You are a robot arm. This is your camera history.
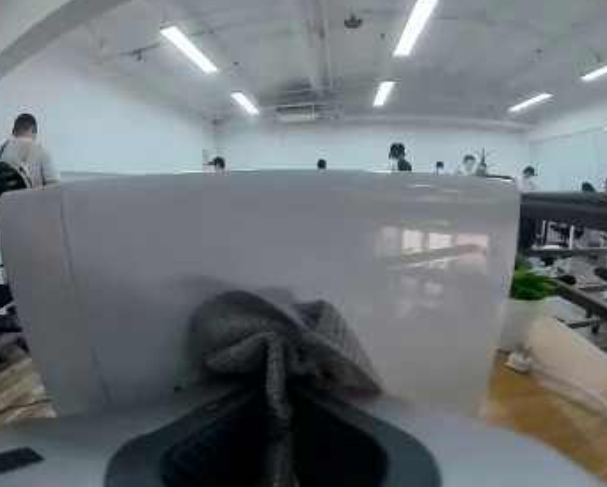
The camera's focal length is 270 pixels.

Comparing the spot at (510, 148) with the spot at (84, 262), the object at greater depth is the spot at (510, 148).
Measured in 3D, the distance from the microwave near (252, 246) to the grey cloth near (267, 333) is 0.03m.
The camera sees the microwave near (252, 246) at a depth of 0.10m.
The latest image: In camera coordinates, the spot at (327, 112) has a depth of 5.45m.
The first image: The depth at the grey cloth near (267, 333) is 0.10m.
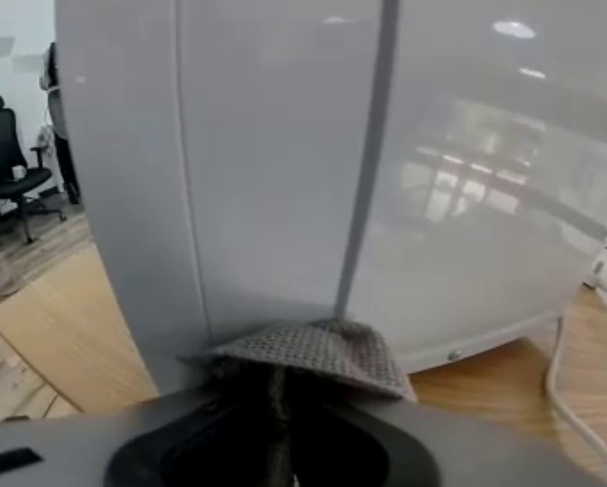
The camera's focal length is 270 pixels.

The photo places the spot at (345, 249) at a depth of 0.08m.
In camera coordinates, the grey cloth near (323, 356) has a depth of 0.09m.
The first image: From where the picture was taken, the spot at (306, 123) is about 5.59m away.
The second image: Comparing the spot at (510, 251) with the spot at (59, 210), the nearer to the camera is the spot at (510, 251).
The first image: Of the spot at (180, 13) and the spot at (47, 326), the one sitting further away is the spot at (180, 13).
